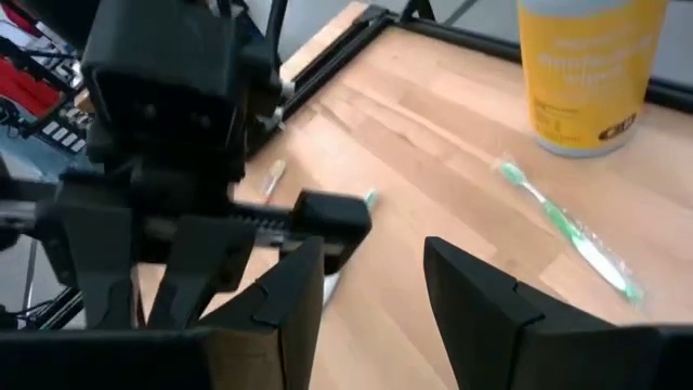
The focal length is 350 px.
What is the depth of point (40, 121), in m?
1.593
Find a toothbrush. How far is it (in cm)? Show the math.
Pixel: (586, 245)
Edge pixels: (502, 163), (639, 300)
Size in the image = sqrt((639 - 502)^2 + (300 - 163)^2) = 194 px
True size: about 19.1 cm
Depth = focal length * true size / size in the image = 350 * 19.1 / 194 = 34.5 cm
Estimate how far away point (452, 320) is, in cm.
8.6
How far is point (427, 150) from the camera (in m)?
0.511
